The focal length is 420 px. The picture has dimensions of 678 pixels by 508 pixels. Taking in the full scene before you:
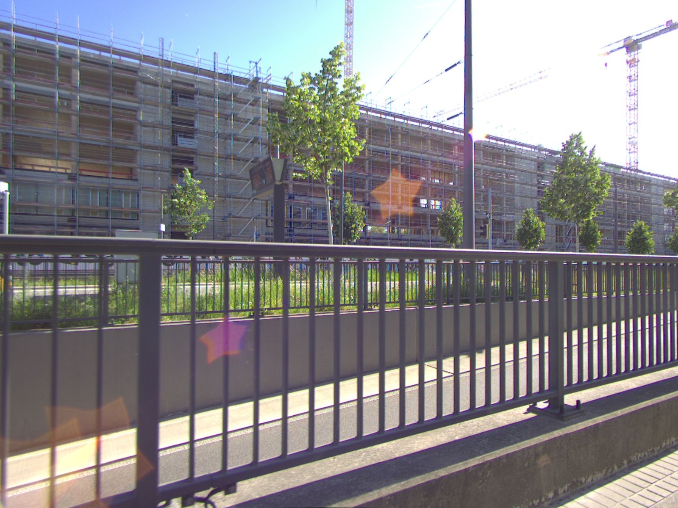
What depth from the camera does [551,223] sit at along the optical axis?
75.1 meters

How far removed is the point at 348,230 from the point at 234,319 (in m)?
20.6

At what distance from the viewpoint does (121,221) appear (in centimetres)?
3951

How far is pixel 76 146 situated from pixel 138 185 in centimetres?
592

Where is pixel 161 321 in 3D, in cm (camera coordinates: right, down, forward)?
(-290, 106, 675)

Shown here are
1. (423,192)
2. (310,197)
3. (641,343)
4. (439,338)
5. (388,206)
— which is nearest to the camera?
(641,343)

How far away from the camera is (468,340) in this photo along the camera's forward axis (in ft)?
34.0

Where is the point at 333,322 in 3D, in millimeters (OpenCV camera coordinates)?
(-118, 1335, 8382)

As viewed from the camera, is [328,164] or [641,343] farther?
[328,164]

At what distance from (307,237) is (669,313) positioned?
1816 inches

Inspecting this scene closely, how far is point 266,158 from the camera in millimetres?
10448

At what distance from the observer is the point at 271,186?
10370mm

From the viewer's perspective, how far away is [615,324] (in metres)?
3.17

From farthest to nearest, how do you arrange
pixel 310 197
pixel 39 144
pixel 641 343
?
1. pixel 310 197
2. pixel 39 144
3. pixel 641 343

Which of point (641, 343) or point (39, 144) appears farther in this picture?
point (39, 144)

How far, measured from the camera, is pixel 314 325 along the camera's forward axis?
26.3ft

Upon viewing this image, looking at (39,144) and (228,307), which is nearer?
(228,307)

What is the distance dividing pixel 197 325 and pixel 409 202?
53.5 meters

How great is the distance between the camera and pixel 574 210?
1538 cm

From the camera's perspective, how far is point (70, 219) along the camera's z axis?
37310 millimetres

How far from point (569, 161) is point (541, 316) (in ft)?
47.8

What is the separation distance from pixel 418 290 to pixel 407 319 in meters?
7.34

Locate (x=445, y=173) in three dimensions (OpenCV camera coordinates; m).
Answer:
(17.39, -12.59, 68.67)
